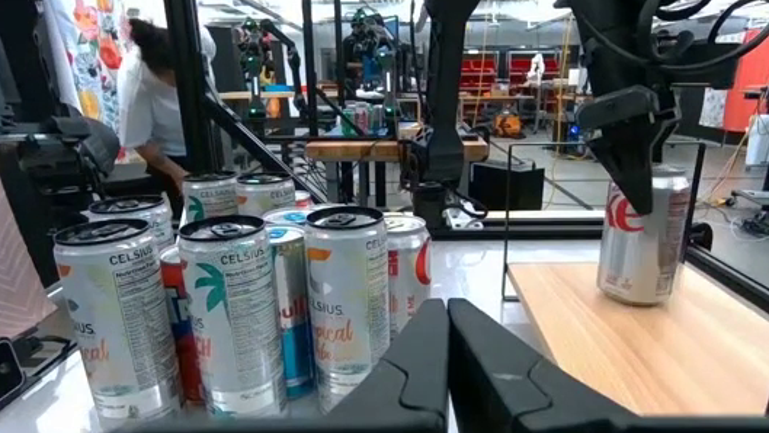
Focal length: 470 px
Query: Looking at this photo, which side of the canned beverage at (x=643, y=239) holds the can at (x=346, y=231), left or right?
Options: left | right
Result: left
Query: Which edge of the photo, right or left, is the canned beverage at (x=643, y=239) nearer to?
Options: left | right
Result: right
